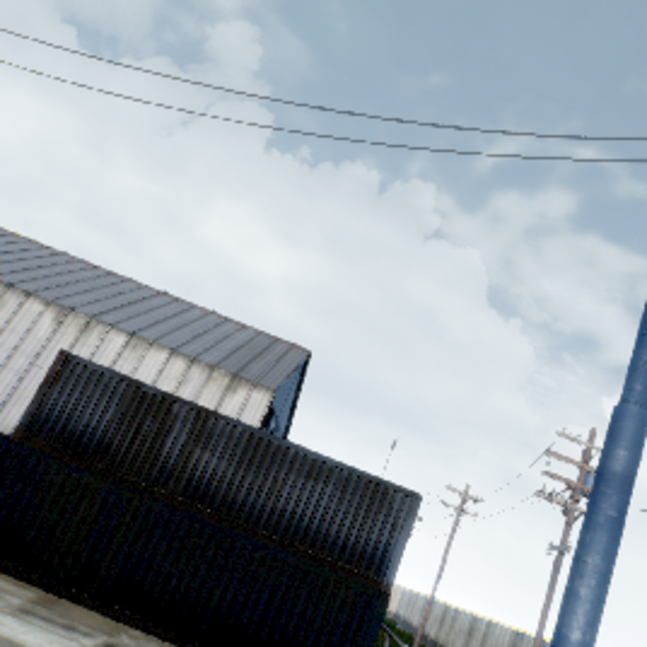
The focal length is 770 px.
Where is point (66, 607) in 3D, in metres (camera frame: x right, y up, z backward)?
(-6.08, -6.79, -20.01)

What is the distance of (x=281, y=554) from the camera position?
21203 mm

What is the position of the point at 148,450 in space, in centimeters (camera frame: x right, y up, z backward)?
(-515, -376, -2448)

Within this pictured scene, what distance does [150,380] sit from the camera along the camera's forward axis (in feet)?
165

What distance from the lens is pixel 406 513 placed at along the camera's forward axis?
78.6 feet

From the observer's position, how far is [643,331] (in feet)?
20.0

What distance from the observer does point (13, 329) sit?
51.0 meters

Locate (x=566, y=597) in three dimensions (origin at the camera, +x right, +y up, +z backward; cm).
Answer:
(177, -195, -558)

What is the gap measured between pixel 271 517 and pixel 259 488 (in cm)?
93

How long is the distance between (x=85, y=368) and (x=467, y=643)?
3522 cm

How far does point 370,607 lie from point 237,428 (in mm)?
6841

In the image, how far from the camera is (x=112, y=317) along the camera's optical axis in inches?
2099

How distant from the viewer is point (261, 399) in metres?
50.3

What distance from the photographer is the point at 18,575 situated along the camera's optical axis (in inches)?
830

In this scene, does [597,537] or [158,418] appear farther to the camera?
[158,418]

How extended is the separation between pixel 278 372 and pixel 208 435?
29869 mm

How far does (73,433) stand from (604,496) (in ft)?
69.8

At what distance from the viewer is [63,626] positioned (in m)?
17.7

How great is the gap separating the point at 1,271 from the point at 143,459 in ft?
115
